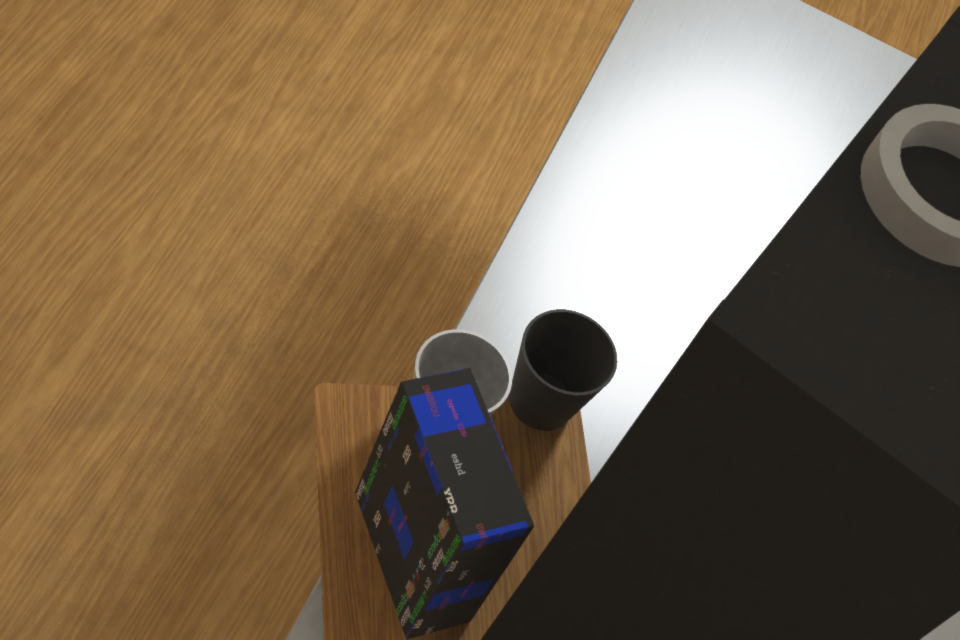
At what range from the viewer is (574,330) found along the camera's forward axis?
140.4 cm

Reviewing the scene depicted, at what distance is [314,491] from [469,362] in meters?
0.807

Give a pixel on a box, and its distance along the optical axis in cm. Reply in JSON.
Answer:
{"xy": [441, 502], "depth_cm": 113.8}

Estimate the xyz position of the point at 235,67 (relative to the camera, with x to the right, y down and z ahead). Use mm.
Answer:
(-409, -422, 2496)

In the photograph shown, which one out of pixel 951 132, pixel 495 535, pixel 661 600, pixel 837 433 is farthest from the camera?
pixel 495 535

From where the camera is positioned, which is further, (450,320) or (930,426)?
(450,320)

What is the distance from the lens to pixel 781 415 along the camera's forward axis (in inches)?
31.85

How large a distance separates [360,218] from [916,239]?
1.606 m

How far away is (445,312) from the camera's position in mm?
2338

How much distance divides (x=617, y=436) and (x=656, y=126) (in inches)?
16.13

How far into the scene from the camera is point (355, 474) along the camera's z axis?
4.426 feet

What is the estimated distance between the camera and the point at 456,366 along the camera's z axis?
1378mm

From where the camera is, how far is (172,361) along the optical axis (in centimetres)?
217.1

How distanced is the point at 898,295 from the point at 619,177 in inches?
31.48

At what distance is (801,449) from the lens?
2.679 feet

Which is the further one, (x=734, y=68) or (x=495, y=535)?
(x=734, y=68)

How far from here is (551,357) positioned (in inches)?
56.52

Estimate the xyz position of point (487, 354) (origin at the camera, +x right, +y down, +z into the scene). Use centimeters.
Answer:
(0.7, 3.1, 135.3)
